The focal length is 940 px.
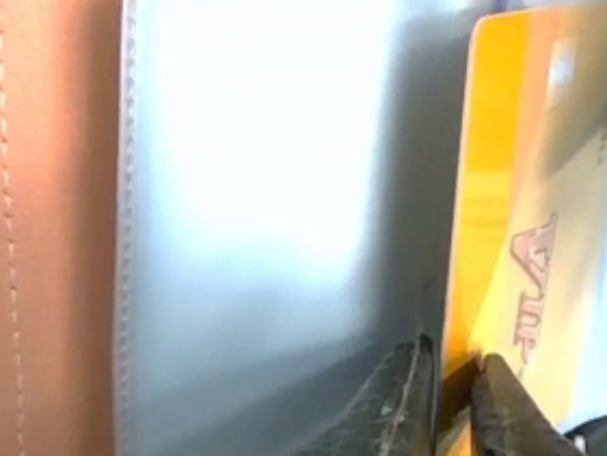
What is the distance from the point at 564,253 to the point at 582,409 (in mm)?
45

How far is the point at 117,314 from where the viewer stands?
12.1 centimetres

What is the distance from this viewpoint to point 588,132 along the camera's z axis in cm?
15.5

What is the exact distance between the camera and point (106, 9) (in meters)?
0.11

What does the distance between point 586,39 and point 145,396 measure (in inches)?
3.41

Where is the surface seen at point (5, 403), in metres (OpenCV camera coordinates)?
(-0.036, 0.022, 0.121)

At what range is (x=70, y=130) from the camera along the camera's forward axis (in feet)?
0.36

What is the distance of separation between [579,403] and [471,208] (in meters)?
0.07

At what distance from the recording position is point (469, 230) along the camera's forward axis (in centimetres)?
13.8

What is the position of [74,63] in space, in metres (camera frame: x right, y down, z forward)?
(-0.024, -0.018, 0.108)

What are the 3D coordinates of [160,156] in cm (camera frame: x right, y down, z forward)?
(-1.6, -0.8, 11.4)

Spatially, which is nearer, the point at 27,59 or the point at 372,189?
the point at 27,59

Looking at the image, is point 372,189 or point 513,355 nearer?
point 372,189

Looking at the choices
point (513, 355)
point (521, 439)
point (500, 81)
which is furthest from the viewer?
point (513, 355)

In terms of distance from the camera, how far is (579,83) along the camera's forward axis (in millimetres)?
149

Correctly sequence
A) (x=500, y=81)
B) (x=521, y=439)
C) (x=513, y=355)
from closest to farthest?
1. (x=521, y=439)
2. (x=500, y=81)
3. (x=513, y=355)

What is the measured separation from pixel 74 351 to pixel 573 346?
0.10 metres

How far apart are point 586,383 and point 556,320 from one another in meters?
0.03

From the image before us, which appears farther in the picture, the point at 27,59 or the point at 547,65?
the point at 547,65

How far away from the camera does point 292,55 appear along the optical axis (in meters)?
0.12

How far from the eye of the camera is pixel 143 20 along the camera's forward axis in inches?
4.18

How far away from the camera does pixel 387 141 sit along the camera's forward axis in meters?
0.13
